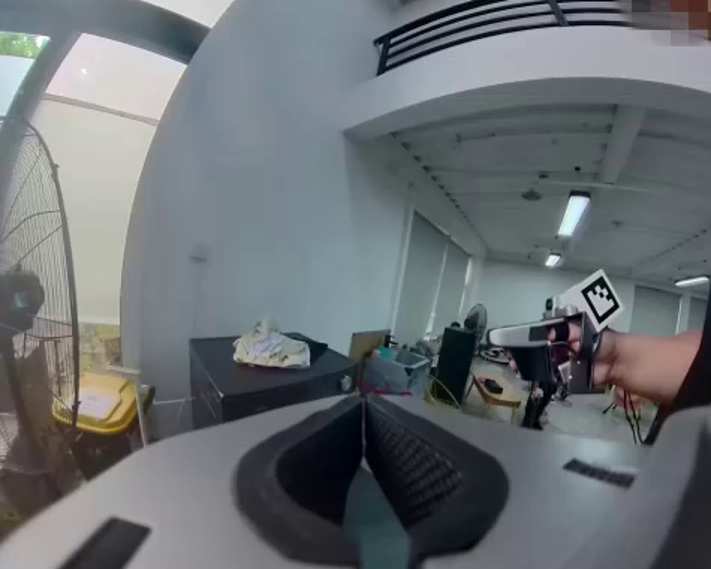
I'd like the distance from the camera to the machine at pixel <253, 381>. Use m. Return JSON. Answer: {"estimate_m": 0.66}
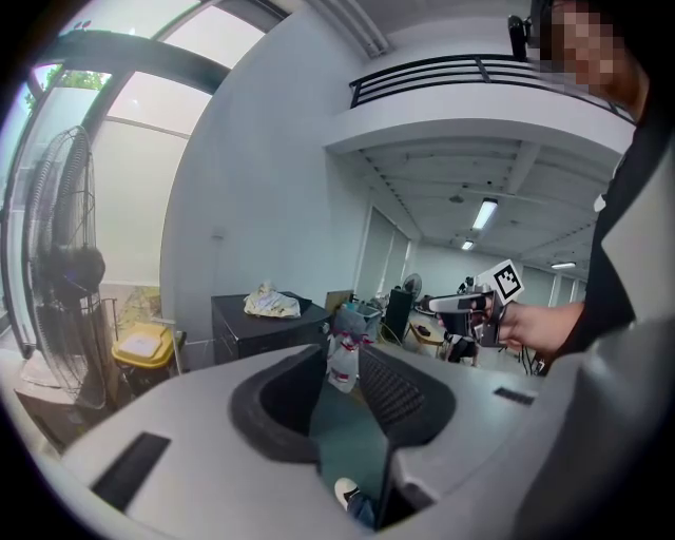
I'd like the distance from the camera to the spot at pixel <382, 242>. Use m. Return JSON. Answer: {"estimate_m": 3.61}
